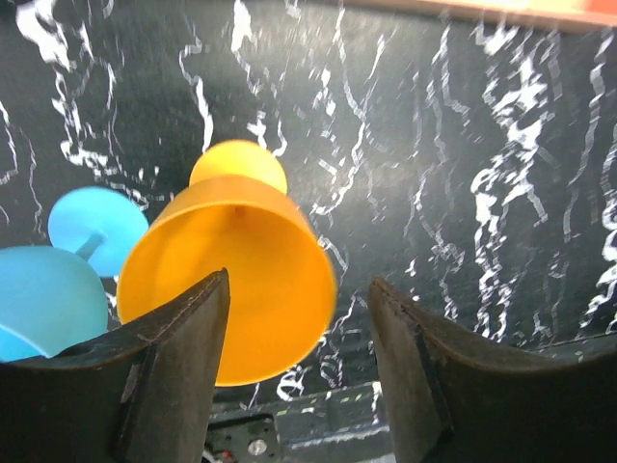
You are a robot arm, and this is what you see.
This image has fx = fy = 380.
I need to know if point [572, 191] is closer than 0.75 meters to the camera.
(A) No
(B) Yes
(B)
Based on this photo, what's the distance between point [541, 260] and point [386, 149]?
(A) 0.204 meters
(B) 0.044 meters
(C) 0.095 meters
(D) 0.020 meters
(A)
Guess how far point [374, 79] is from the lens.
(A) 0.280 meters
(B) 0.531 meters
(A)
